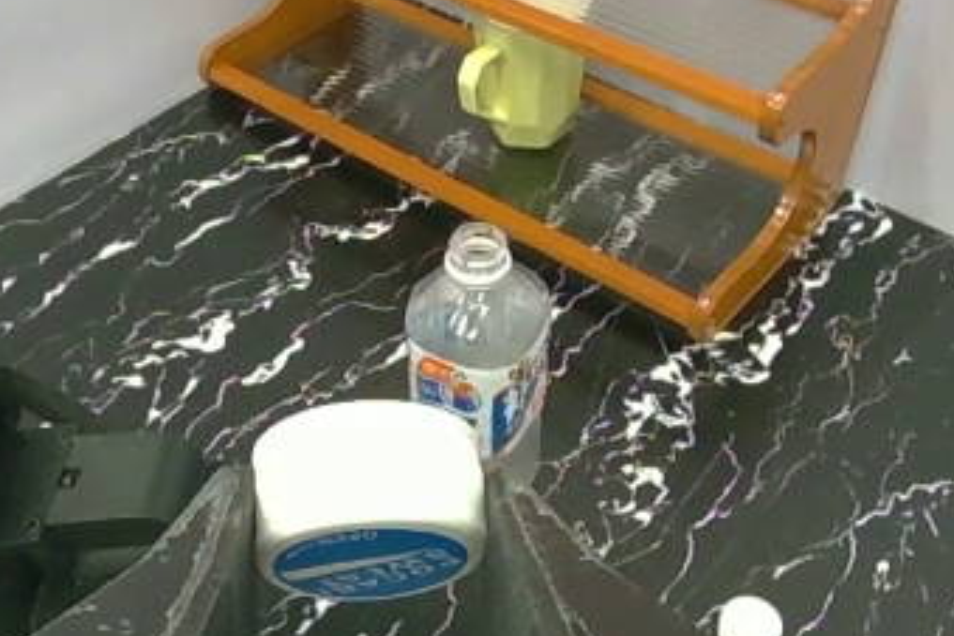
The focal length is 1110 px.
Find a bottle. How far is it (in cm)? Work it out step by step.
Pixel: (479, 316)
Edge pixels: (410, 349), (544, 357)
Apparent span = √((544 − 410)² + (357 − 349)²) = 134 px
Actual span ≈ 6.7 cm
Depth = focal length × actual span ÷ apparent span = 1110 × 6.7 ÷ 134 = 55.5 cm
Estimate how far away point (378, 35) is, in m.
0.998
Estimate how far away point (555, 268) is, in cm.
78.1
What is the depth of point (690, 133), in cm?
86.1
